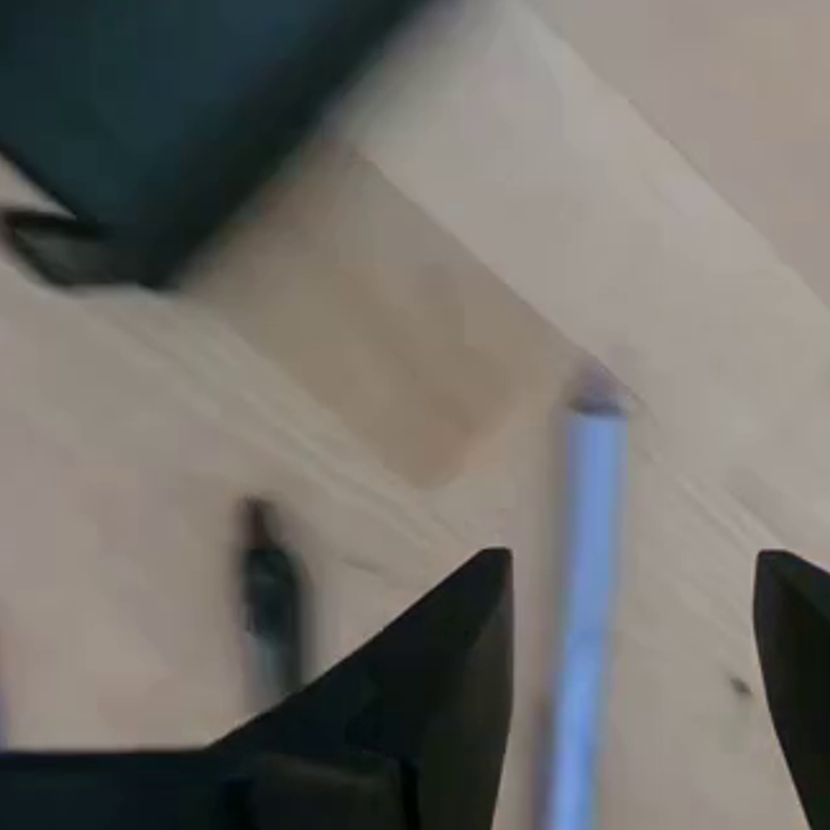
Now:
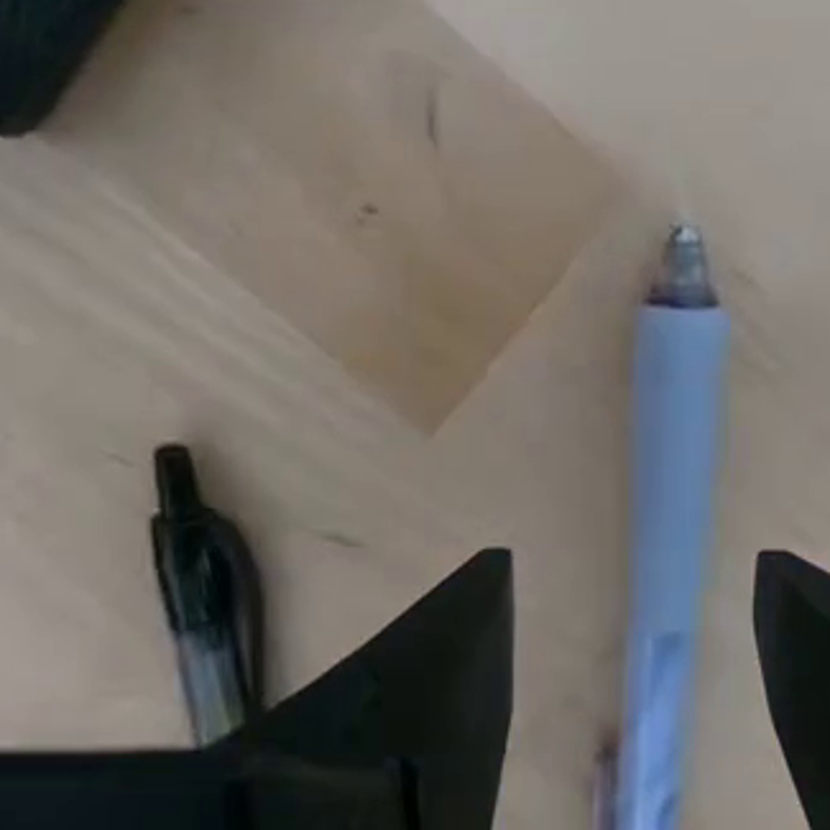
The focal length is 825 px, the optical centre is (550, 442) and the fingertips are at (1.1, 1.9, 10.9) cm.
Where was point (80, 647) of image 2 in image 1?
[168, 648]
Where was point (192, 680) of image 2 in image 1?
[251, 672]
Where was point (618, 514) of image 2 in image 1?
[554, 549]
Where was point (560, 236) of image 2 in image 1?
[523, 370]
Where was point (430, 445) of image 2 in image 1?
[429, 503]
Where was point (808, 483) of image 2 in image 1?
[679, 529]
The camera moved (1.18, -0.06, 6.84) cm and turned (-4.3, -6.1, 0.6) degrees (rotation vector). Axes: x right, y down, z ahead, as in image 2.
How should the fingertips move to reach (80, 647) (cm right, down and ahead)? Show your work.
Same point in image 1: (168, 648)
Lens distortion: small
With the camera's turn undone = (168, 648) rotated by (4.3, 6.1, -0.6) degrees = (277, 580)
Parallax in x = 277 - 80 = 197 px
Pixels from centre = 277 - 550 = -273 px
Depth = (focal length * move right - pixels from centre * move ahead) / parallax = (825 * 1.18 - (-273) * 6.84) / 197 = (973.5 - (-1867.32)) / 197 = 2840.82 / 197 = 14.4 cm
Right of the camera = (x - centre x) * depth / focal length = (80 - 550) * 14.4 / 825 = -8.2 cm
Down from the camera = (y - centre y) * depth / focal length = (647 - 442) * 14.4 / 825 = 3.6 cm
Offset = (right, down, depth) - fingertips = (-8.2, 3.6, 14.4) - (1.1, 1.9, 10.9) = (-9.3, 1.7, 3.5) cm
Would closing now pinch that exact spot? no
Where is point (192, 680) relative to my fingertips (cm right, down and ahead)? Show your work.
Same point in image 1: (251, 672)
Lens distortion: small
With the camera's turn undone = (251, 672) rotated by (4.3, 6.1, -0.6) degrees = (353, 603)
Parallax in x = 353 - 192 = 161 px
Pixels from centre = 353 - 550 = -197 px
Depth = (focal length * move right - pixels from centre * move ahead) / parallax = (825 * 1.18 - (-197) * 6.84) / 161 = (973.5 - (-1347.48)) / 161 = 2320.98 / 161 = 14.4 cm
Right of the camera = (x - centre x) * depth / focal length = (192 - 550) * 14.4 / 825 = -6.2 cm
Down from the camera = (y - centre y) * depth / focal length = (680 - 442) * 14.4 / 825 = 4.2 cm
Offset = (right, down, depth) - fingertips = (-6.2, 4.2, 14.4) - (1.1, 1.9, 10.9) = (-7.3, 2.3, 3.5) cm
Would closing now pinch that exact spot? no
